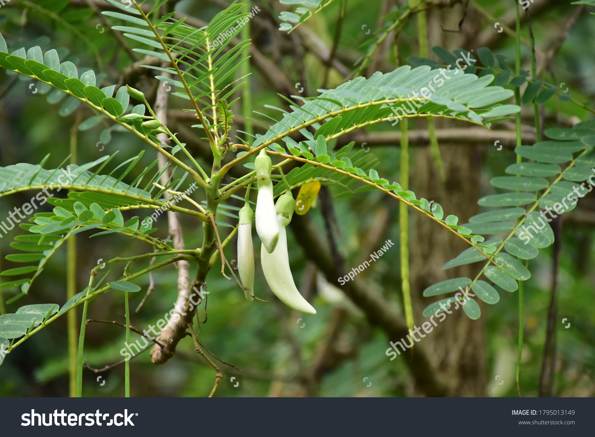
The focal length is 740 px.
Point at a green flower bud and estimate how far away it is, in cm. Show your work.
Position in the image: (246, 249)
Edge pixels: (244, 205), (248, 299)
Span in pixels = √((248 − 244)² + (299 − 205)²) = 94 px
Physical span ≈ 6.5 cm
Distance from the camera = focal length × physical span ÷ span in pixels = 740 × 6.5 ÷ 94 = 51.2 cm
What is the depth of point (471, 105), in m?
0.48
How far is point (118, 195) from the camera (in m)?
0.53
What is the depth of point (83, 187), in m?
0.53
